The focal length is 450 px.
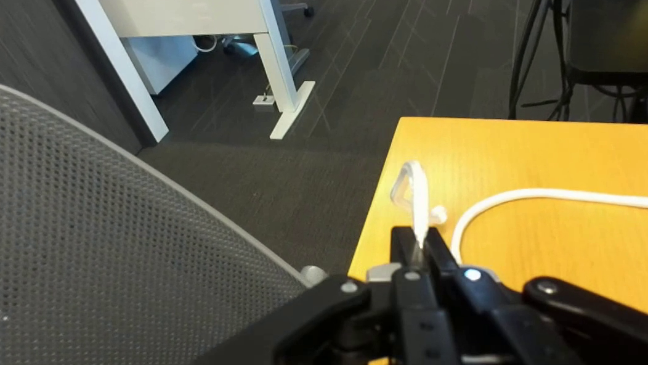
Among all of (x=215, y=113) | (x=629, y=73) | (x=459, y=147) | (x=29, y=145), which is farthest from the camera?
(x=215, y=113)

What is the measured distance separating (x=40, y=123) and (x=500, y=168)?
0.957 feet

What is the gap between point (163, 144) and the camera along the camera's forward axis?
2.173m

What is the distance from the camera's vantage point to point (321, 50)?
8.317 feet

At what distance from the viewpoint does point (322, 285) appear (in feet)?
0.395

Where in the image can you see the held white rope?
[420, 205]

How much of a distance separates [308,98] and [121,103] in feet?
2.712

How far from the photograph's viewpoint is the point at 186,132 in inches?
86.71

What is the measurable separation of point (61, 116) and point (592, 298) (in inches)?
8.17

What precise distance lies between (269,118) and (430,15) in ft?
3.817

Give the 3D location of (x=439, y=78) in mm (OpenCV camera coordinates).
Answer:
(537, -481, 2099)

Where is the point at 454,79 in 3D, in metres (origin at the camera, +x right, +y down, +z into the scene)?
(0.598, -0.471, 2.064)

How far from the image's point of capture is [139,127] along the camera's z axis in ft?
6.723

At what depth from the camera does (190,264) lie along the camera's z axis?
23.1cm

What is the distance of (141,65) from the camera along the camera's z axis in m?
2.247

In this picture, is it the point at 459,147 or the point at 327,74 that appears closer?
the point at 459,147

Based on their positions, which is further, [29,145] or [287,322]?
[29,145]

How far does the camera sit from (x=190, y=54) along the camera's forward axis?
2.586 m
